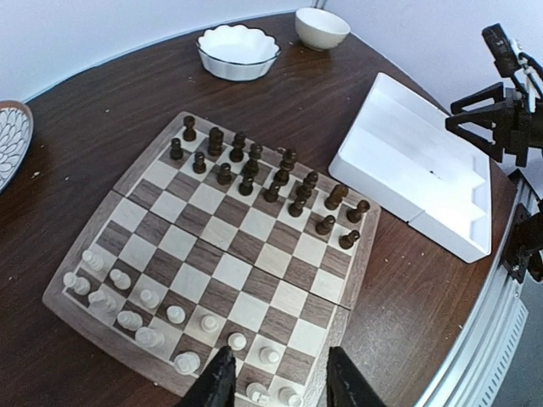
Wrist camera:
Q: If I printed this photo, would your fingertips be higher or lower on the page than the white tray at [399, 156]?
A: lower
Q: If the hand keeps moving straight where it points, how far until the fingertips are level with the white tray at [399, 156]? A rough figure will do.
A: 365 millimeters
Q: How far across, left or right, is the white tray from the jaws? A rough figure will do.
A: 188 millimeters right
